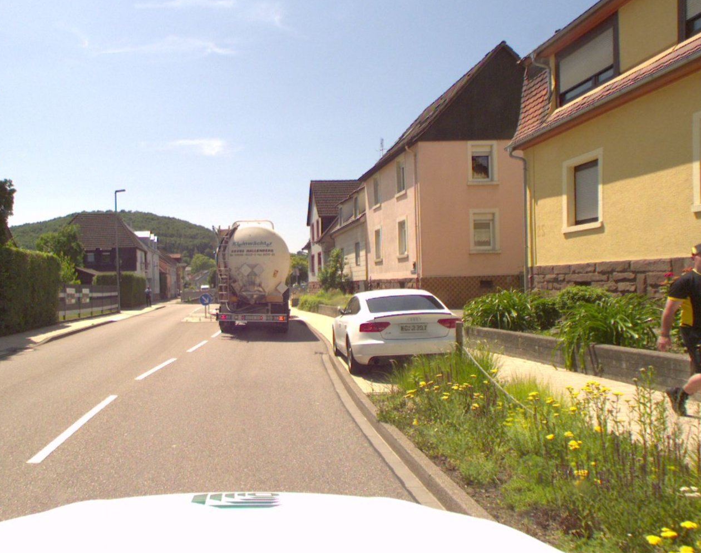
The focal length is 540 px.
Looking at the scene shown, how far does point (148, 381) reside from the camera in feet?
27.8

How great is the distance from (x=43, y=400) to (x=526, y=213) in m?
13.0

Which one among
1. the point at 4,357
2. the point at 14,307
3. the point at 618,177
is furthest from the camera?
the point at 14,307

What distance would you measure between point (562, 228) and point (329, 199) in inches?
1336

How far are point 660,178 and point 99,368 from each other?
11243 mm

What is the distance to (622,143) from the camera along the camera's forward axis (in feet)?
41.8

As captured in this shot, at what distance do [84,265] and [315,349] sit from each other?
43273 millimetres

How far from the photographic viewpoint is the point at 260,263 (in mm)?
17031

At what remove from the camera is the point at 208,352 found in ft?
43.8

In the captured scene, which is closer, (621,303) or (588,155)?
(621,303)

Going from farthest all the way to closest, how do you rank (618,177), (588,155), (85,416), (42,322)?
1. (42,322)
2. (588,155)
3. (618,177)
4. (85,416)

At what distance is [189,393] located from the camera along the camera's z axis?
25.0 ft

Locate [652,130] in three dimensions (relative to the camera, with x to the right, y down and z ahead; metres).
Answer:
(5.53, -2.74, 12.00)

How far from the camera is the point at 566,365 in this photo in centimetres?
938

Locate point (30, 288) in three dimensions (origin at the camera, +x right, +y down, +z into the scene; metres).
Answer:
(-11.08, 0.38, 16.79)

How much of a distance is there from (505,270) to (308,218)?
29.0 metres

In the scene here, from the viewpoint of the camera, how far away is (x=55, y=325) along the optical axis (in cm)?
1992

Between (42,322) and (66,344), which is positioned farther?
(42,322)

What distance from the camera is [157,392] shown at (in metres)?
7.55

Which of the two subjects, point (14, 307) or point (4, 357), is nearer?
point (4, 357)

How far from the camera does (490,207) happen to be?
2458cm

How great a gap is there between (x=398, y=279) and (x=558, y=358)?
1692cm

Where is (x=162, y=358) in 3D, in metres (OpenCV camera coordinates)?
(-4.28, 1.83, 11.59)
